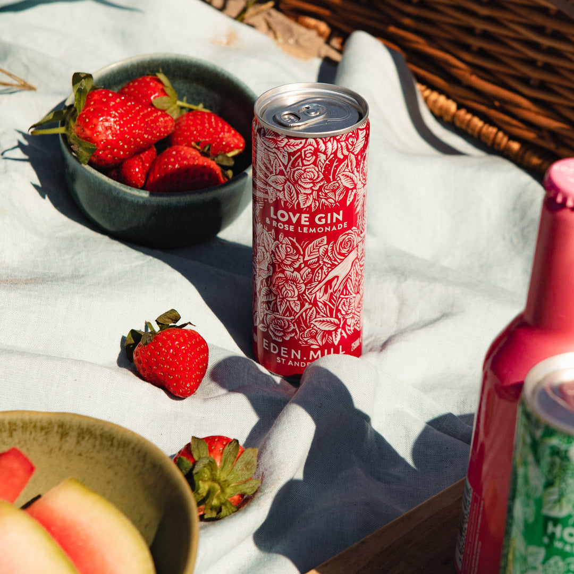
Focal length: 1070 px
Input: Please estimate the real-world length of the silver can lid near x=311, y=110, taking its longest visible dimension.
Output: Best guess, 0.051 meters.
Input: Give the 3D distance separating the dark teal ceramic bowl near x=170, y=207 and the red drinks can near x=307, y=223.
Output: approx 0.096 meters
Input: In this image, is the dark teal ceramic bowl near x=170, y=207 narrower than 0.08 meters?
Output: No.
